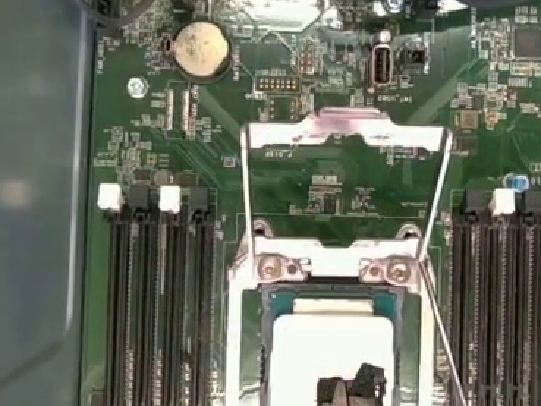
What distance is the chip at (302, 352) from the camera at?
A: 209mm
B: 405mm
A
What distance is the thin lever at (455, 374) from the camera at?
A: 66mm
B: 118mm
C: 212mm
C
What distance is the point at (122, 280) from the camera at?
A: 46mm
B: 128mm
C: 214mm
D: 77mm
C
What distance is the point at (13, 264) from the camera at?
A: 668mm
B: 339mm
C: 1317mm
D: 172mm
D
What distance is the point at (437, 38) from the camera at?
A: 307mm
B: 213mm
C: 443mm
B
What distance is the point at (367, 307) from the camera at?
A: 210mm
B: 450mm
A
The point at (176, 345) — depth?
A: 379mm
B: 216mm
B
